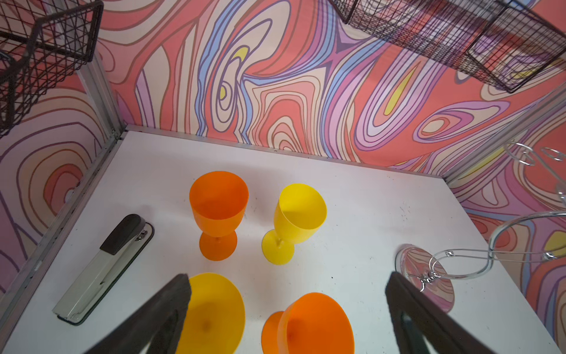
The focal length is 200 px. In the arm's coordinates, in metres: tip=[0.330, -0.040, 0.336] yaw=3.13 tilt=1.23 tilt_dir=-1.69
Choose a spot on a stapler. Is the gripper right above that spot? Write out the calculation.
Stapler: pixel (130, 236)
Spot straight below the gripper: (236, 335)
Error right in the picture ≈ -0.184 m
Error up in the picture ≈ 0.129 m
Picture right, in the arm's axes = (cos(yaw), sin(yaw)) = (cos(3.13), sin(3.13)) = (-1.000, 0.012)
Picture up, in the arm's axes = (-sin(yaw), cos(yaw)) = (-0.012, -1.000)
Move = error right * picture right + error up * picture up = -0.184 * (-1.000, 0.012) + 0.129 * (-0.012, -1.000) = (0.182, -0.131) m
Target = tip + move = (0.330, -0.040) + (0.182, -0.131) = (0.512, -0.171) m
Distance to move = sqrt(0.182^2 + (-0.131)^2) = 0.224 m
Lined up (within 0.02 m)? 0.224 >= 0.02, so no
